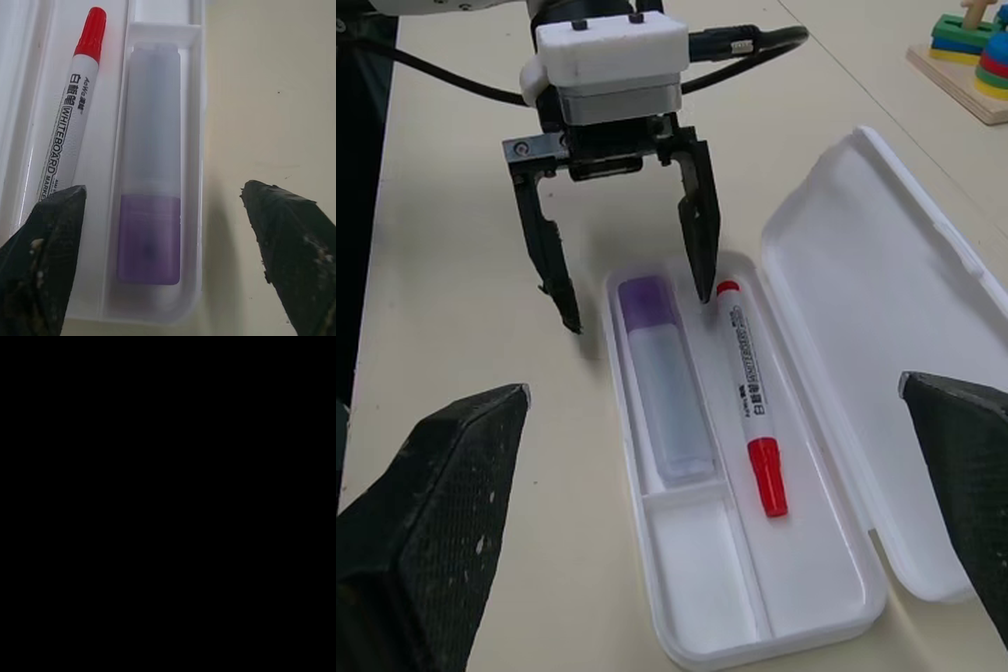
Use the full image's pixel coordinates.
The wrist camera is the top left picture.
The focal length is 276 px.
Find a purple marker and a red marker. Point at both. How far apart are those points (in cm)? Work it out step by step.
Purple marker: at (149, 160), depth ≈ 12.2 cm
Red marker: at (69, 115), depth ≈ 13.0 cm
Offset in the image plane ≈ 4.4 cm
Depth offset = 13.0 - 12.2 = 0.8 cm
Straight-line distance = sqrt(offset in the image plane^2 + depth offset^2) = sqrt(4.4^2 + 0.8^2) = 4.5 cm
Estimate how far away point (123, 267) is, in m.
0.109
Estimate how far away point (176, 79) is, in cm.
13.7
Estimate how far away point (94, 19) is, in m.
0.141
